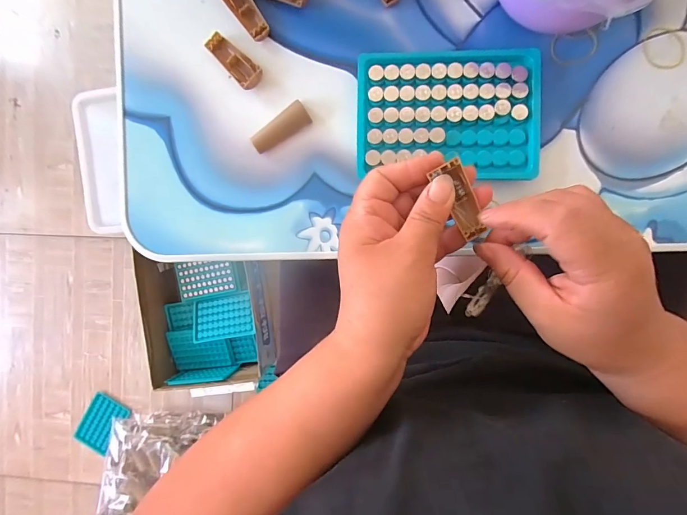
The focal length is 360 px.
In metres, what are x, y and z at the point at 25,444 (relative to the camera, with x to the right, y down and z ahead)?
(-0.764, 0.450, 0.864)

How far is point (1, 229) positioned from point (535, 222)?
1.167m

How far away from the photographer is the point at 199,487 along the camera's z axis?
21.6 centimetres

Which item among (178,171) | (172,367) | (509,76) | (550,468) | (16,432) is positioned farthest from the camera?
(16,432)

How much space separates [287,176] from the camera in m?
0.289

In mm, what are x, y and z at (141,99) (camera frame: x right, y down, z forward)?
(-166, -130, 296)

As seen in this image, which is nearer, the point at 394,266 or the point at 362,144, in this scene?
the point at 394,266

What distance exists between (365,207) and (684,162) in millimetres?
250

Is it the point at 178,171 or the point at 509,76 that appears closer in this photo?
the point at 509,76

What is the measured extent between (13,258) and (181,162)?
2.945 ft

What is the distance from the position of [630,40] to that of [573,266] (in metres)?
0.216

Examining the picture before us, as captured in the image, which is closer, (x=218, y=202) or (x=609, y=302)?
(x=609, y=302)

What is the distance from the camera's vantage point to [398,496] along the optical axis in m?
0.166

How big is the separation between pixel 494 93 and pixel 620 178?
11.6 centimetres

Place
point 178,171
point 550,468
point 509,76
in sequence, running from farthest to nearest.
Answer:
1. point 178,171
2. point 509,76
3. point 550,468

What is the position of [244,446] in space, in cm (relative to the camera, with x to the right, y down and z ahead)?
(-6.0, 11.5, 21.9)

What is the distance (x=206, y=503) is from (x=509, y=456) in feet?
0.564

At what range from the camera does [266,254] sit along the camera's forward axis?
0.953 feet

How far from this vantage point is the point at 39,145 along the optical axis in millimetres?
839

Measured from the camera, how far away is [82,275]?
0.857m

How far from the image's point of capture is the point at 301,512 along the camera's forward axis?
0.186m

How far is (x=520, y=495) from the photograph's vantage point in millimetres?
161

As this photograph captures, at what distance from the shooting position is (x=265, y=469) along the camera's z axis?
0.684ft
